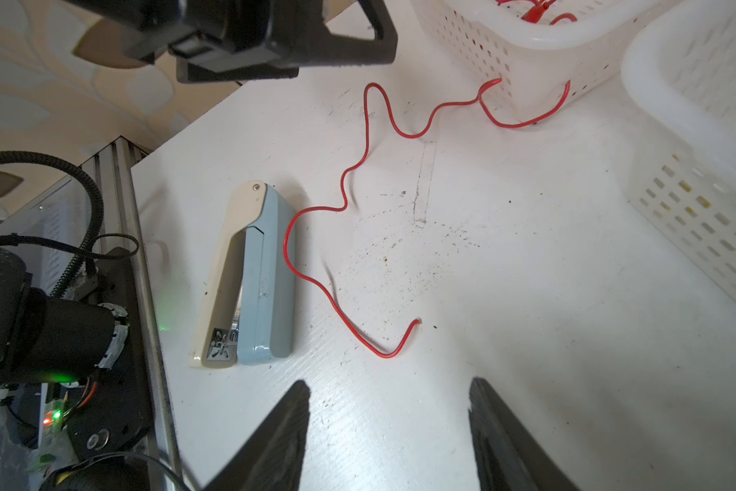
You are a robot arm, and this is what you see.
remaining fingertip advance to the stapler near (x=258, y=271)?
A. 0.075 m
B. 0.128 m
B.
Tell me the sideways offset of the stapler near (x=258, y=271) relative to the end effector.
A. left: 0.104 m
B. right: 0.104 m
A.
